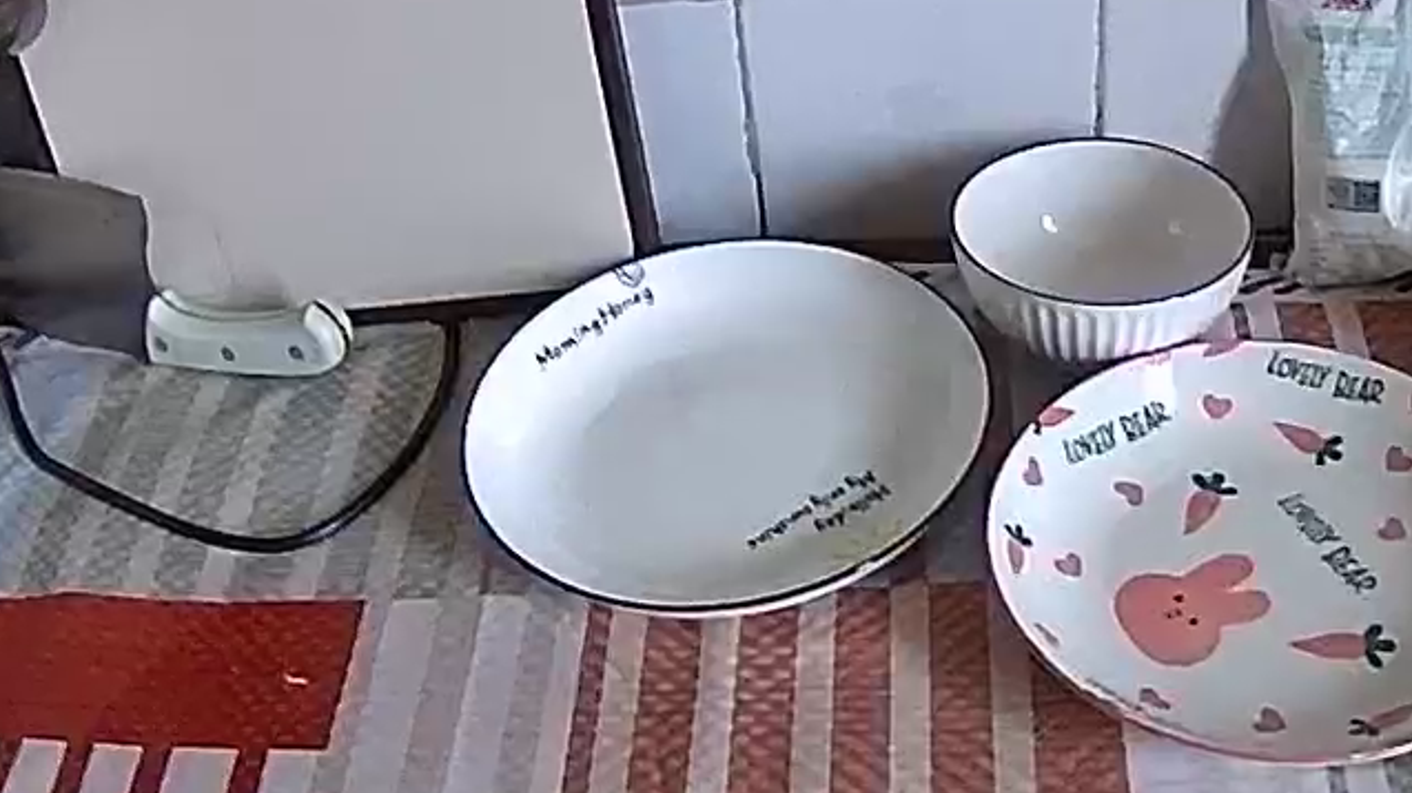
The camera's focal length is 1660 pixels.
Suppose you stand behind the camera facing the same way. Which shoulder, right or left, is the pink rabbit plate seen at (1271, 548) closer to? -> right
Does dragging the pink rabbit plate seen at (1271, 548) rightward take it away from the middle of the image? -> yes
